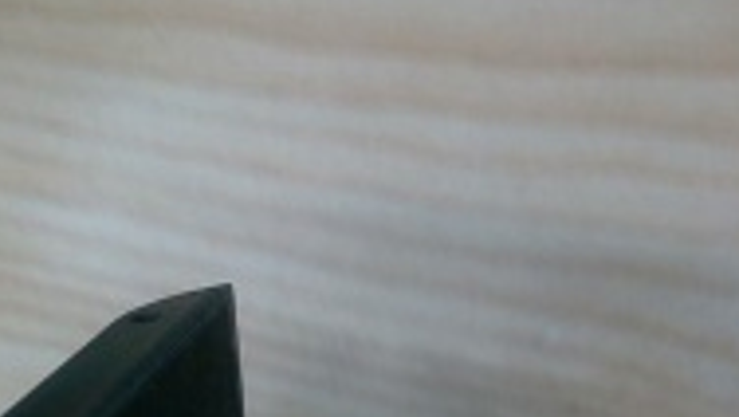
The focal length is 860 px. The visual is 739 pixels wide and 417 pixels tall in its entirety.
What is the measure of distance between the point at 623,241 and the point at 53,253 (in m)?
0.09

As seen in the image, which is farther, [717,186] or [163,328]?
[717,186]

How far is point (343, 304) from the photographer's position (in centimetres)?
13.4

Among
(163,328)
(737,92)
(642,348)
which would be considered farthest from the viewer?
(737,92)

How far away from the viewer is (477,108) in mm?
150

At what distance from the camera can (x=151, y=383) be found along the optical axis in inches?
3.03

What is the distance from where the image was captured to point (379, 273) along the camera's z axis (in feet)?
0.45

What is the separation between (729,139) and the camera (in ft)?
0.45

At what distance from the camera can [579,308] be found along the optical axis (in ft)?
0.41

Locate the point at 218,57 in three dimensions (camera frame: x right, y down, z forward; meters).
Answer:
(-0.027, -0.028, 0.169)

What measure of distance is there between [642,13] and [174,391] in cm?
11.3

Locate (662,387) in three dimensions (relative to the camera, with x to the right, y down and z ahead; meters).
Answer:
(0.042, 0.025, 0.116)

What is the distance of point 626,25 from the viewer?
15.3 cm

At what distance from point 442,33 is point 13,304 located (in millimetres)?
87

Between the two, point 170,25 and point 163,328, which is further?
point 170,25

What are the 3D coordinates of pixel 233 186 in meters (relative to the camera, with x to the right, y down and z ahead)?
(-0.022, -0.003, 0.151)

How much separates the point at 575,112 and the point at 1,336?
101mm

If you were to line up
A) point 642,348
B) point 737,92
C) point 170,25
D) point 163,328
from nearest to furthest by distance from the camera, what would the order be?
point 163,328, point 642,348, point 737,92, point 170,25

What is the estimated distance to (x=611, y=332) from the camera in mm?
122

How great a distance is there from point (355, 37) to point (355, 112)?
1.8cm

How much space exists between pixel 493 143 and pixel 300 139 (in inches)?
1.33

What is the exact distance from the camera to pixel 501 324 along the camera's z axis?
0.414ft
